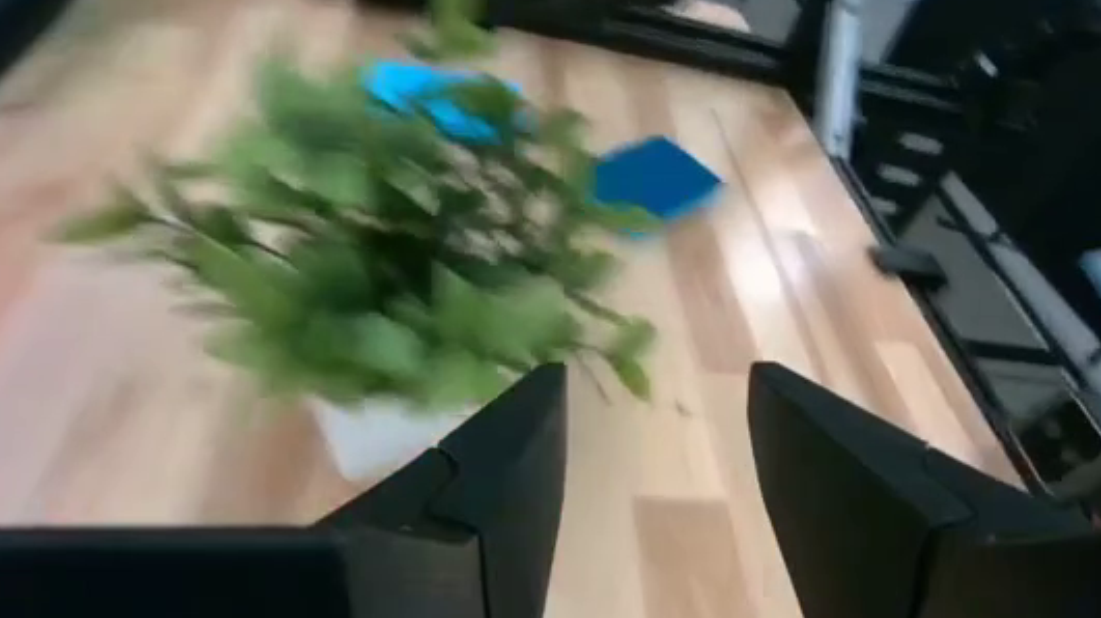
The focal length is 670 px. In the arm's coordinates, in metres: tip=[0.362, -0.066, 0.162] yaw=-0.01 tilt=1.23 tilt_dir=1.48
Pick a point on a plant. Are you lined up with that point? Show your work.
Plant: at (382, 274)
Spot straight below the gripper: below the image
Error right in the image ~ -0.064 m
Error up in the image ~ 0.079 m
Image right, in the arm's axes = (cos(yaw), sin(yaw)) = (cos(-0.01), sin(-0.01)) = (1.000, -0.010)
Image up, in the arm's axes = (-sin(yaw), cos(yaw)) = (0.010, 1.000)
Move = error right * image right + error up * image up = -0.064 * (1.000, -0.010) + 0.079 * (0.010, 1.000) = (-0.063, 0.080) m
Target = tip + move = (0.362, -0.066) + (-0.063, 0.080) = (0.299, 0.014) m
Distance to move = sqrt((-0.063)**2 + 0.080**2) = 0.102 m
Lined up (within 0.02 m)? 0.102 >= 0.02, so no
